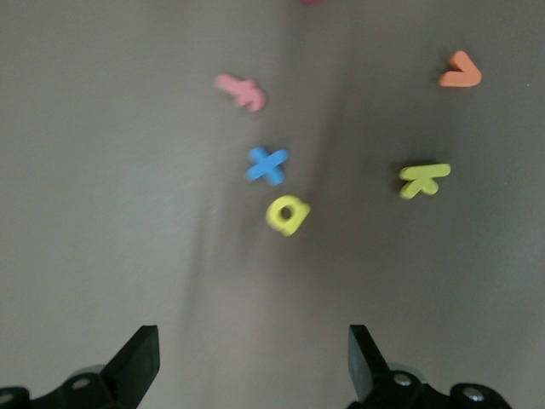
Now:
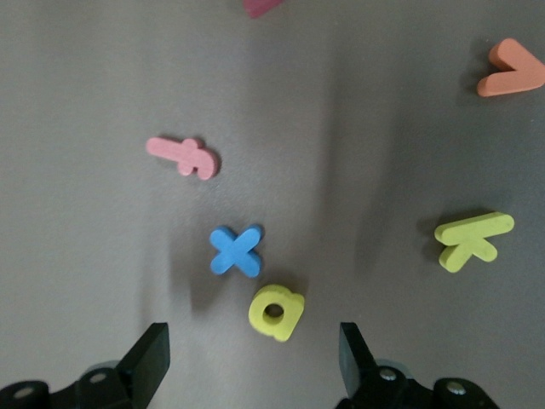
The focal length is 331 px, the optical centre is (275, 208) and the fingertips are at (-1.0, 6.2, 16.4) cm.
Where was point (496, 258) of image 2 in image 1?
[436, 192]
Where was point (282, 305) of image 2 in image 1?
[292, 209]
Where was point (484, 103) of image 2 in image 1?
[441, 90]
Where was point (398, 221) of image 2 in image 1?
[378, 161]
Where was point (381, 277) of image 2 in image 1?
[361, 198]
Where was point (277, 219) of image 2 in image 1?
[299, 146]
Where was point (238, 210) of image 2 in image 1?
[273, 135]
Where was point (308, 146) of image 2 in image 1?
[324, 100]
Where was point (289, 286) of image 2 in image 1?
[299, 197]
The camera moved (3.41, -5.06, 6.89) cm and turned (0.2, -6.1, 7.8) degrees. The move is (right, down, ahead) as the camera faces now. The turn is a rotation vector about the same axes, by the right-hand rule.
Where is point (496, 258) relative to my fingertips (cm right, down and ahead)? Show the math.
Match in image 1: (436, 192)
Lens distortion: small
Corrected for the turn = (436, 192) rotated by (-0.2, 6.1, -7.8) degrees = (478, 167)
Shift in y = 167 - 258 = -91 px
Pixels from centre = 167 - 208 = -41 px
Depth = (focal length * move down - pixels from centre * move ahead) / shift = (331 * (-5.06) - (-41) * 6.89) / (-91) = (-1674.86 - (-282.49)) / (-91) = -1392.37 / (-91) = 15.3 cm
Right of the camera = (x - centre x) * depth / focal length = (496 - 275) * 15.3 / 331 = 10.2 cm
Down from the camera = (y - centre y) * depth / focal length = (258 - 208) * 15.3 / 331 = 2.3 cm
From the fingertips = (right, down, depth) - fingertips = (10.2, 2.3, 15.3) - (-1.0, 6.2, 16.4) = (11.2, -3.9, -1.1) cm
Between the fingers? no
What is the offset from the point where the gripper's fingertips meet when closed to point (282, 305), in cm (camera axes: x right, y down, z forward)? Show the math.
Match in image 1: (292, 209)
Lens distortion: small
Corrected for the turn = (292, 209) rotated by (-0.2, 6.1, -7.8) degrees = (328, 205)
Shift in y = 205 - 305 = -100 px
Pixels from centre = 205 - 208 = -3 px
Depth = (focal length * move down - pixels from centre * move ahead) / shift = (331 * (-5.06) - (-3) * 6.89) / (-100) = (-1674.86 - (-20.67)) / (-100) = -1654.19 / (-100) = 16.5 cm
Right of the camera = (x - centre x) * depth / focal length = (282 - 275) * 16.5 / 331 = 0.3 cm
Down from the camera = (y - centre y) * depth / focal length = (305 - 208) * 16.5 / 331 = 4.8 cm
From the fingertips = (right, down, depth) - fingertips = (0.3, 4.8, 16.5) - (-1.0, 6.2, 16.4) = (1.3, -1.4, 0.1) cm
Between the fingers? maybe
